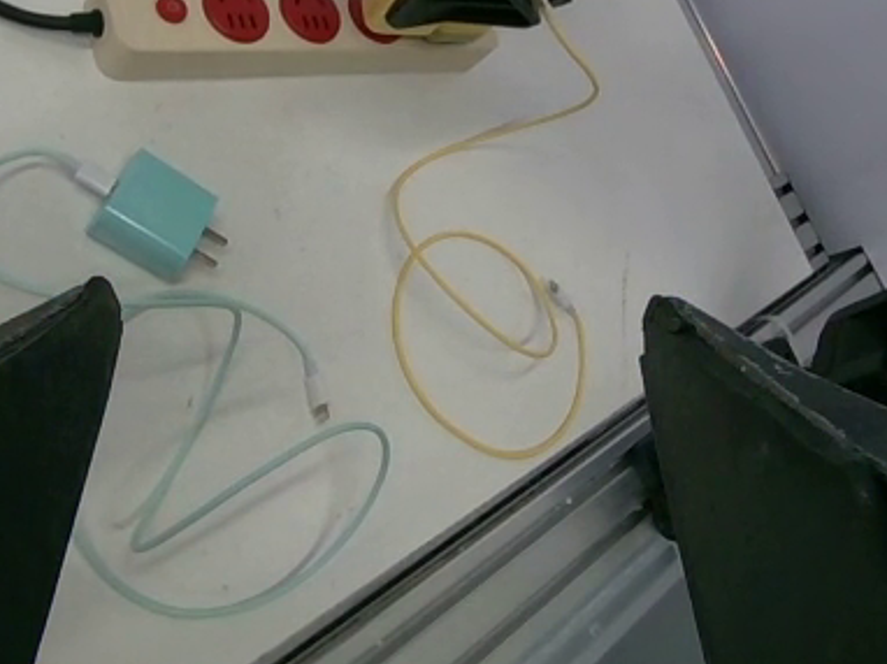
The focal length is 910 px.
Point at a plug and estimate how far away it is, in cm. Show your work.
Position in the image: (152, 219)
Opposite edges: (78, 170), (214, 250)
Size in pixels = sqrt((214 - 78)^2 + (250 - 170)^2) = 158 px
True size ≈ 7.2 cm
Depth = focal length * true size / size in pixels = 910 * 7.2 / 158 = 41.5 cm
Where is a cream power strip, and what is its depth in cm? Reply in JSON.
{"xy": [172, 22], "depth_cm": 43.6}
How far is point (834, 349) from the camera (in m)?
0.53
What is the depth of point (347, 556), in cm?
42.3
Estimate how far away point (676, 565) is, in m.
0.54
